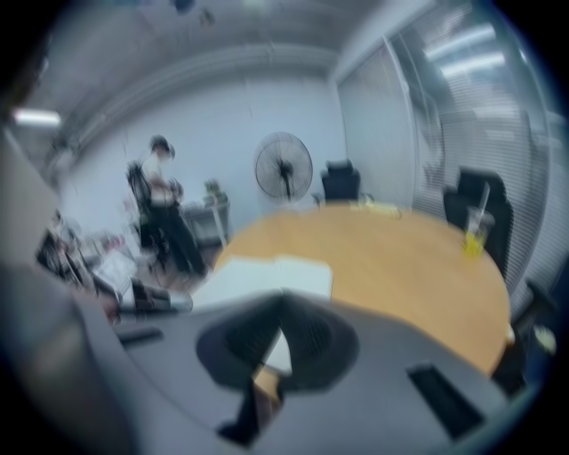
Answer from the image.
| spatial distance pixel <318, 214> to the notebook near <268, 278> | 487 millimetres. |
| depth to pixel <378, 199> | 1361 millimetres. |
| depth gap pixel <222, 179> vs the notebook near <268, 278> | 1625 millimetres. |
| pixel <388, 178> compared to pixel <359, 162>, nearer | Pixel <388, 178>. |
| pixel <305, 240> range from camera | 438 millimetres. |
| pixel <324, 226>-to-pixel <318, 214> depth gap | 145 millimetres. |
